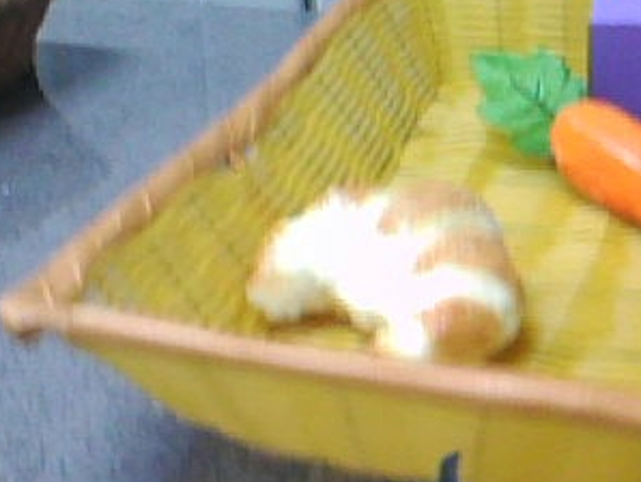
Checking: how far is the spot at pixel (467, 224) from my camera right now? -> 0.356m
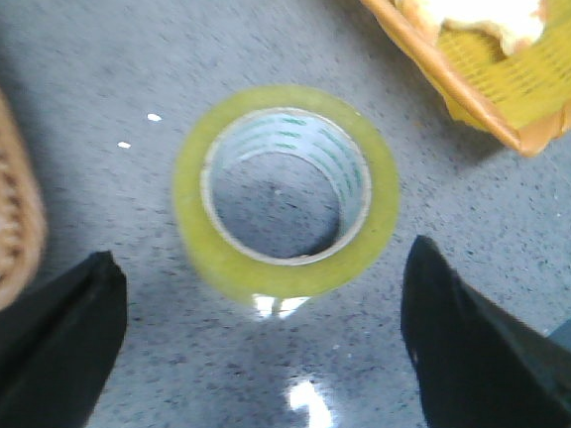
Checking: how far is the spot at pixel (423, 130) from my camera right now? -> 0.299m
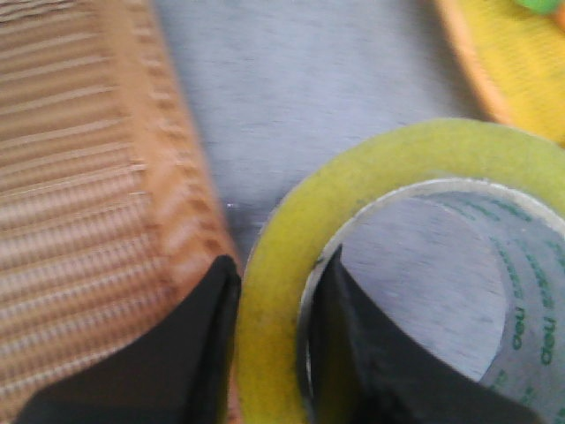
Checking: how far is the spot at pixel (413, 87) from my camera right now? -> 0.346m
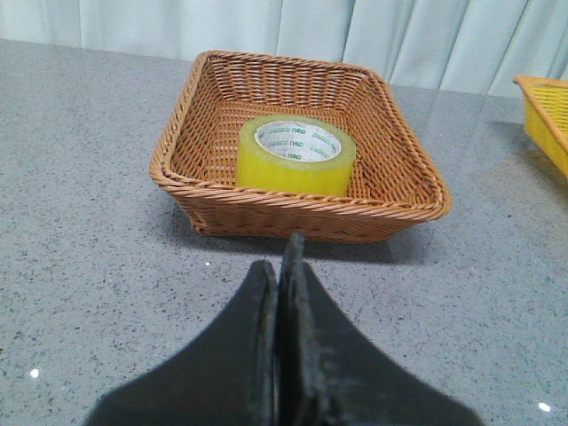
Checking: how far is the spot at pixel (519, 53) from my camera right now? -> 0.768m
